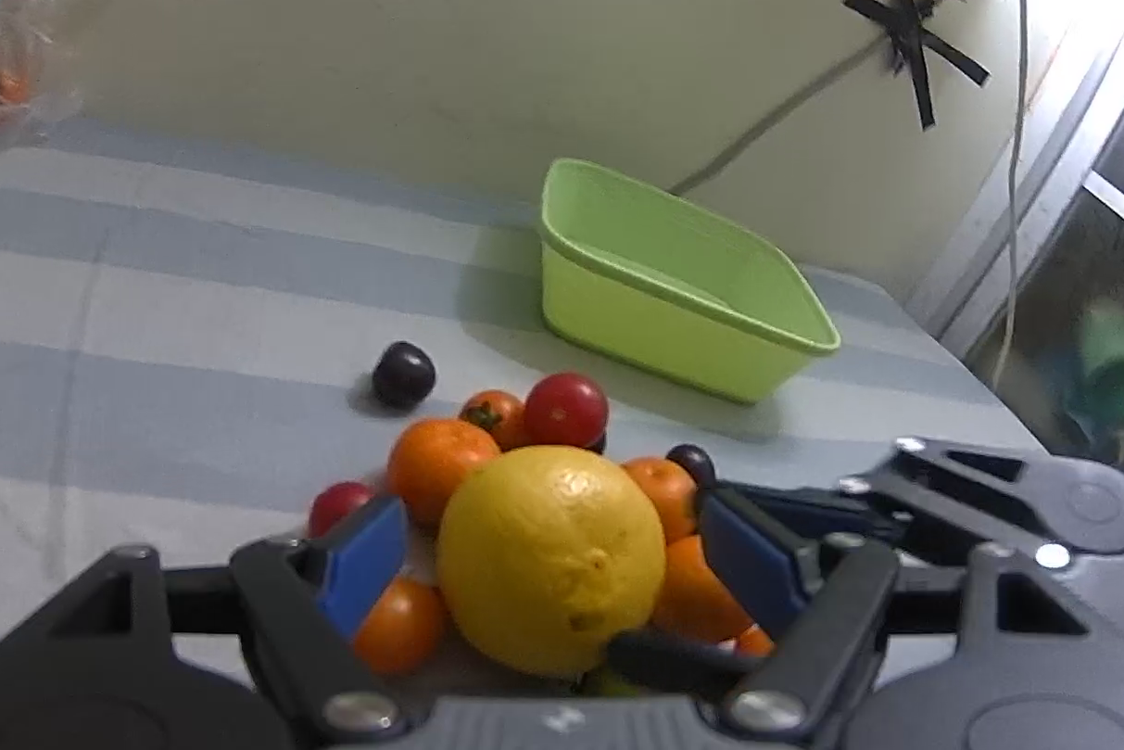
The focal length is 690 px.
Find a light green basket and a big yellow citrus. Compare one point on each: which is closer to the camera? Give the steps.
Light green basket: at (694, 304), depth: about 31.1 cm
Big yellow citrus: at (549, 555), depth: about 16.4 cm
Depths: 16.4 < 31.1
Answer: big yellow citrus
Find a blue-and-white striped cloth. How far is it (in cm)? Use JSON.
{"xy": [86, 341], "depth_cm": 21.4}
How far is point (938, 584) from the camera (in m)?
0.08
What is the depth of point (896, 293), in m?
0.76
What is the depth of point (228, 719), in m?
0.06
